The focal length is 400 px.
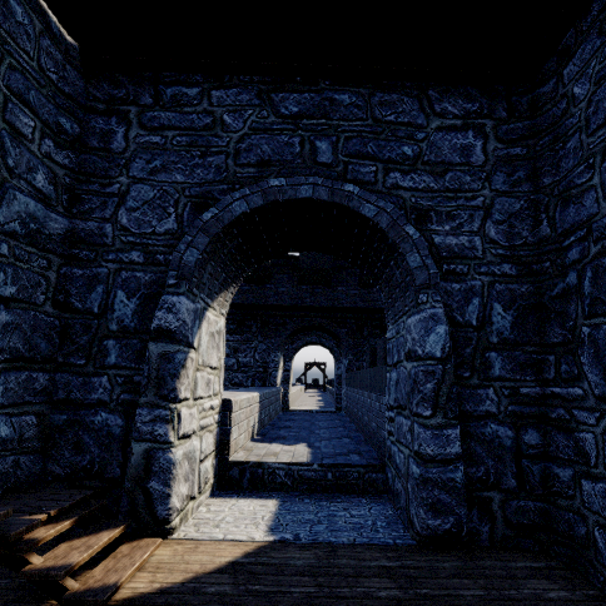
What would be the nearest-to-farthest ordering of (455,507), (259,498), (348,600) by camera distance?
(348,600) → (455,507) → (259,498)

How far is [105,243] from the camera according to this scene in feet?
17.1

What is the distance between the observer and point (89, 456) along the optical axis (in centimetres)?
473

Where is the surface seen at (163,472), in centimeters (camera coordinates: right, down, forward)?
(-155, 190, 443)

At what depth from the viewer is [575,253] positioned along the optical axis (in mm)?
4338

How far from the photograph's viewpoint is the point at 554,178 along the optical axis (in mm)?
4824

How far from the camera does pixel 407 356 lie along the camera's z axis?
520 cm

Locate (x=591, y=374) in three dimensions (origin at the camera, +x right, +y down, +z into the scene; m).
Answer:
(2.96, 0.74, 3.92)

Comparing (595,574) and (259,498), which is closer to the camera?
(595,574)

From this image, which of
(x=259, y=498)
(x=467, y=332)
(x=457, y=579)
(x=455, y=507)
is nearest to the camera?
(x=457, y=579)

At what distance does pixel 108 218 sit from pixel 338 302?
39.4 ft

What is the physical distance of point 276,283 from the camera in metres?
16.8

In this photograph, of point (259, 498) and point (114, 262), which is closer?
point (114, 262)

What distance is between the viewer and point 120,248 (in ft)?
17.1

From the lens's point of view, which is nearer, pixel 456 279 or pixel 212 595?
pixel 212 595

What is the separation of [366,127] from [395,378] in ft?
11.6

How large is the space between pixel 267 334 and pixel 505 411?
12.7 m

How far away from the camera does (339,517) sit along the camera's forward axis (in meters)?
5.25

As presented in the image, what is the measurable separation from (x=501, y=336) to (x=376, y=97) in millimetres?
3524

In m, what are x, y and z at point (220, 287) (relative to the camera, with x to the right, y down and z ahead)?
(-1.26, -0.23, 6.30)

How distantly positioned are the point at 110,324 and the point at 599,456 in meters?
5.57

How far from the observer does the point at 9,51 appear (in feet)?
14.3

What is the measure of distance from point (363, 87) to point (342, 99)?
34cm
